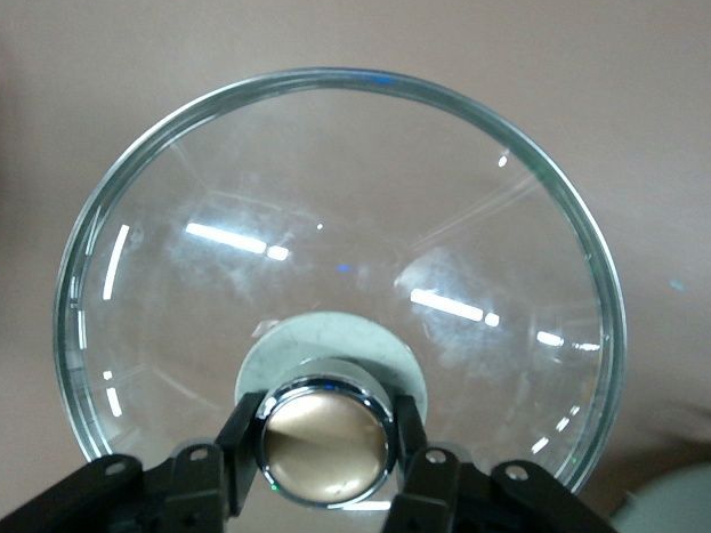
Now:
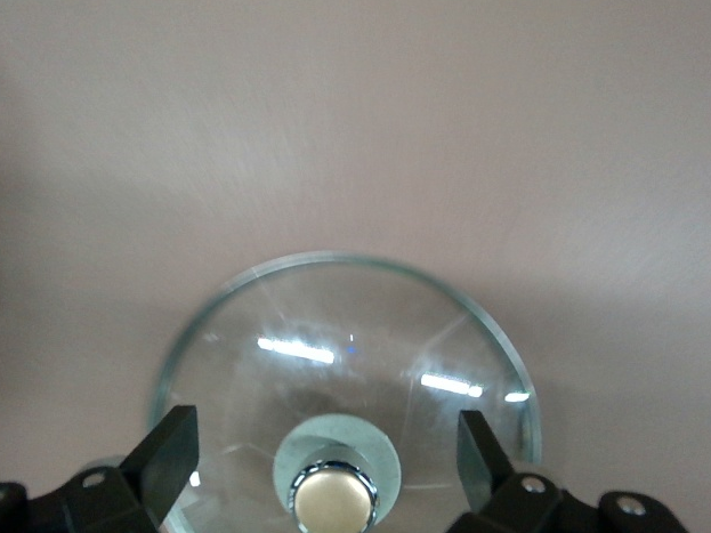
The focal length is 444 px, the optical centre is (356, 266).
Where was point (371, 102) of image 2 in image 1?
[229, 77]
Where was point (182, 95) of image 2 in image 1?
[113, 66]
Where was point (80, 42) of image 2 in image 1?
[50, 27]
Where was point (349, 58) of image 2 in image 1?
[216, 47]
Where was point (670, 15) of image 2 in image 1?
[427, 26]
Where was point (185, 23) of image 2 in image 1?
[114, 17]
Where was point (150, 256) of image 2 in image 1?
[94, 171]
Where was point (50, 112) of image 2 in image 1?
[34, 73]
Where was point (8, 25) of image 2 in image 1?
[7, 13]
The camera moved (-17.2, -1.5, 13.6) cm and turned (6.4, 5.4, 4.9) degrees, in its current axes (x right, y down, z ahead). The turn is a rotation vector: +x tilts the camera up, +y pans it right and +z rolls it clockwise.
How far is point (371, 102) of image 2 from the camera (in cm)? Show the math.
Same point in image 1: (229, 77)
Lens distortion: small
Corrected for the turn = (229, 77) rotated by (-6.4, -5.4, -4.9) degrees = (175, 141)
Shift in x = 175 - 371 = -196 px
Pixels from centre = 175 - 356 = -181 px
Depth = (focal length · move right - pixels from centre · move ahead) / shift = (444 · (-17.2) - (-181) · 13.6) / (-196) = (-7636.8 - (-2461.6)) / (-196) = -5175.2 / (-196) = 26.4 cm
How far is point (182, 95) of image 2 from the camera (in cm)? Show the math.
Same point in image 1: (113, 66)
Lens distortion: small
Corrected for the turn = (113, 66) rotated by (-6.4, -5.4, -4.9) degrees = (52, 136)
Shift in x = 52 - 182 = -130 px
Pixels from centre = 52 - 356 = -304 px
Depth = (focal length · move right - pixels from centre · move ahead) / shift = (444 · (-17.2) - (-304) · 13.6) / (-130) = (-7636.8 - (-4134.4)) / (-130) = -3502.4 / (-130) = 26.9 cm
